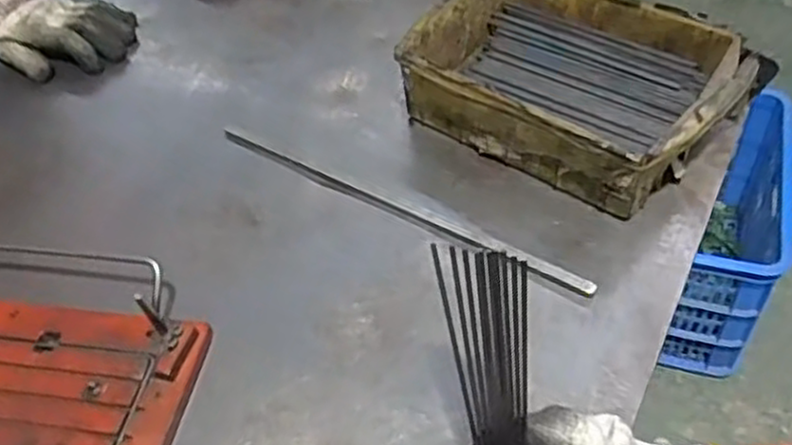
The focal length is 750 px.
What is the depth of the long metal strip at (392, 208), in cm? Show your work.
Edges: (223, 130), (594, 294)
Actual size ≈ 33.4 cm
Apparent size = √((594 − 223)² + (294 − 130)²) = 406 px
Distance from the camera = focal length × actual size ÷ apparent size = 750 × 33.4 ÷ 406 = 61.7 cm
